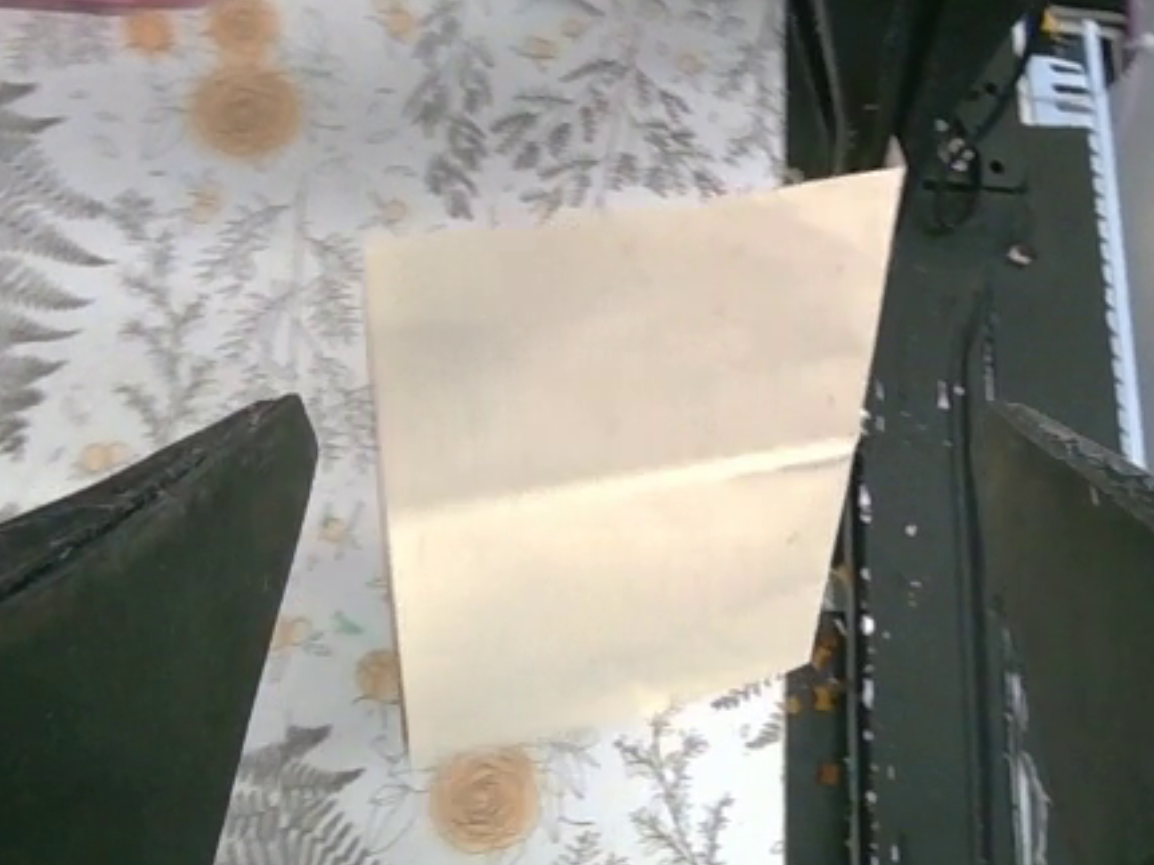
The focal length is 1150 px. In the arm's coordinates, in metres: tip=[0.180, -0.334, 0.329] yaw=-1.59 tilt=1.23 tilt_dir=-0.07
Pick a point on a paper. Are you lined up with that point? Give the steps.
Paper: at (615, 353)
Going straight down, the gripper lands at: (582, 513)
Offset right in the image ~ 0.003 m
Offset up in the image ~ 0.023 m
Image right, in the arm's axes = (cos(yaw), sin(yaw)) = (cos(-1.59), sin(-1.59)) = (-0.019, -1.000)
Image up, in the arm's axes = (-sin(yaw), cos(yaw)) = (1.000, -0.019)
Move = offset right * image right + offset up * image up = 0.003 * (-0.019, -1.000) + 0.023 * (1.000, -0.019) = (0.023, -0.003) m
Target = tip + move = (0.180, -0.334) + (0.023, -0.003) = (0.203, -0.337) m
Length of the move = sqrt(0.023**2 + (-0.003)**2) = 0.023 m
Lined up (within 0.02 m)? 0.023 >= 0.02, so no
